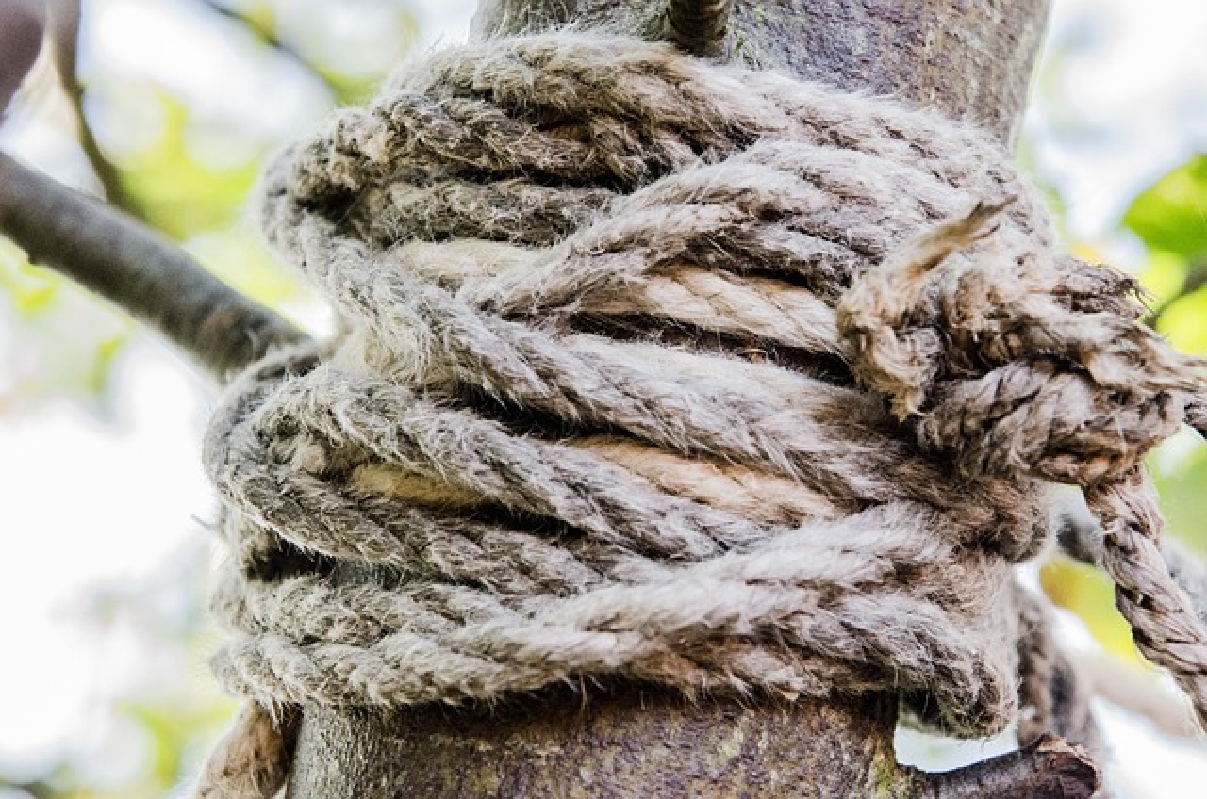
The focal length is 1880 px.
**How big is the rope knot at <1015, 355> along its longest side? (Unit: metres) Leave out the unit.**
0.050

